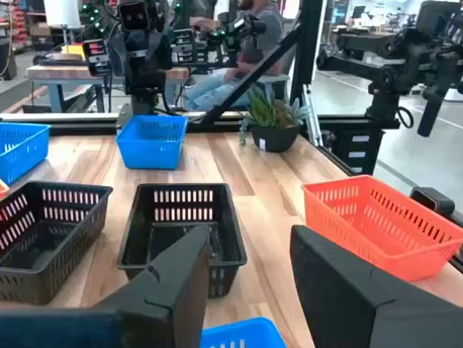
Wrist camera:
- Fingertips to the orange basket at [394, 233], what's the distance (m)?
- 0.365 m
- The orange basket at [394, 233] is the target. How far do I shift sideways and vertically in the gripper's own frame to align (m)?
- right: 0.203 m, then down: 0.141 m
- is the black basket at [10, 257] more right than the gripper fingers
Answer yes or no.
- no
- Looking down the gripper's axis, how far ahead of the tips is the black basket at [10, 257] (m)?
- 0.210 m
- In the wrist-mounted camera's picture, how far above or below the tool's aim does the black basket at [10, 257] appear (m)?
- down: 0.141 m
